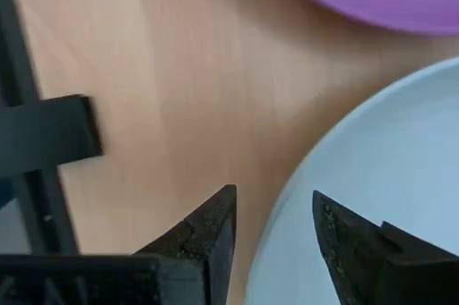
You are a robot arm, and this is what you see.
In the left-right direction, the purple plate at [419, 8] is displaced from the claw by two inches right.
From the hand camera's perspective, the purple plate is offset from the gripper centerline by three inches up.
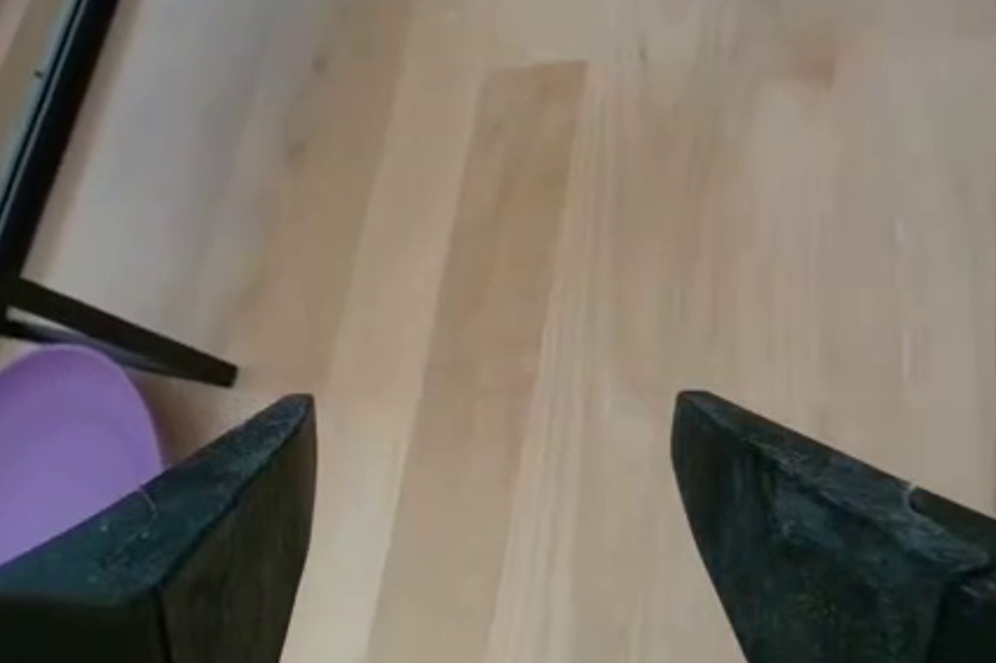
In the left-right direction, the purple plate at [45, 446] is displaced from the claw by eight inches left.
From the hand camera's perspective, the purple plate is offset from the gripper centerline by six inches down.
